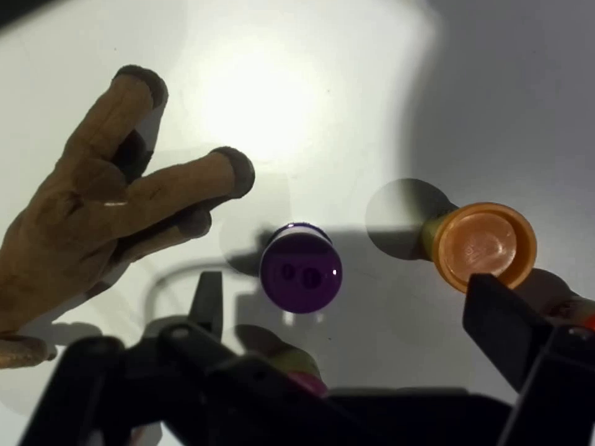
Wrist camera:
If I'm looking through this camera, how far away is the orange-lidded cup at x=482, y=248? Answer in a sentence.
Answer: The camera sees the orange-lidded cup at x=482, y=248 at a depth of 232 millimeters.
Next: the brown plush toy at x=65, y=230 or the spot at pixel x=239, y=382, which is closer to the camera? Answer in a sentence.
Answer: Depth-wise, of the brown plush toy at x=65, y=230 and the spot at pixel x=239, y=382, the nearer is the spot at pixel x=239, y=382.
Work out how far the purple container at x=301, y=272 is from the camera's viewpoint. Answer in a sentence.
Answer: The depth of the purple container at x=301, y=272 is 244 millimeters.
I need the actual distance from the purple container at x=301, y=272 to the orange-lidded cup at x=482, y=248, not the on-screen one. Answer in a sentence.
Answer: The 3D distance between the purple container at x=301, y=272 and the orange-lidded cup at x=482, y=248 comes to 90 millimeters.
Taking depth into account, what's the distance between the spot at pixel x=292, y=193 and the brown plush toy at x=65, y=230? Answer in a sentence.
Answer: As the crow flies, the spot at pixel x=292, y=193 to the brown plush toy at x=65, y=230 is 140 millimeters.
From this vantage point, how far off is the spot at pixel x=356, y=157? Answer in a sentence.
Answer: The camera is separated from the spot at pixel x=356, y=157 by 297 millimeters.
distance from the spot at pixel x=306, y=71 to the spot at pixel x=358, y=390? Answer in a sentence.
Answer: The actual distance between the spot at pixel x=306, y=71 and the spot at pixel x=358, y=390 is close to 215 millimeters.
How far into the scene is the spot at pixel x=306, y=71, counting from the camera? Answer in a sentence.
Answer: In camera coordinates, the spot at pixel x=306, y=71 has a depth of 290 millimeters.
